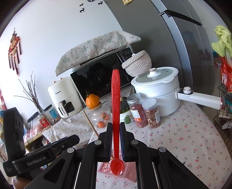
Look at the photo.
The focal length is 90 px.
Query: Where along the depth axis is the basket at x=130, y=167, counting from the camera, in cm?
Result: 18.0 centimetres.
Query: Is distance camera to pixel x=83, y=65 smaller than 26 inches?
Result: yes
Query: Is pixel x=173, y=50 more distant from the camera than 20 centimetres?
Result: yes
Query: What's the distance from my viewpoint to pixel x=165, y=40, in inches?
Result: Depth: 15.9 inches.
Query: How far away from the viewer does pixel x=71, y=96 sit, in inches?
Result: 23.8 inches or so.
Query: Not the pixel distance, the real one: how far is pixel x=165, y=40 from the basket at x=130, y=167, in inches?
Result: Just about 25.9 inches.
